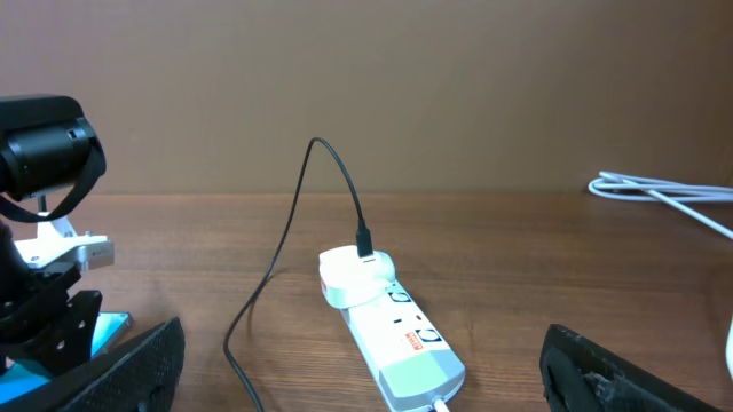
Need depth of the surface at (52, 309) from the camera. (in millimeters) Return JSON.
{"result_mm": 260}
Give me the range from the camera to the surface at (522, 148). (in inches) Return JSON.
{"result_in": 23.3}
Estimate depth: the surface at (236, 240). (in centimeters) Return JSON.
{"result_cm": 51.6}
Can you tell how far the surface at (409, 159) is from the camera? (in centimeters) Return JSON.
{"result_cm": 61.7}
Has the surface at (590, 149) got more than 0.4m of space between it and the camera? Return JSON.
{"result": true}
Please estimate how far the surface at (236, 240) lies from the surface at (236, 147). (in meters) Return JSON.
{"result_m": 0.195}
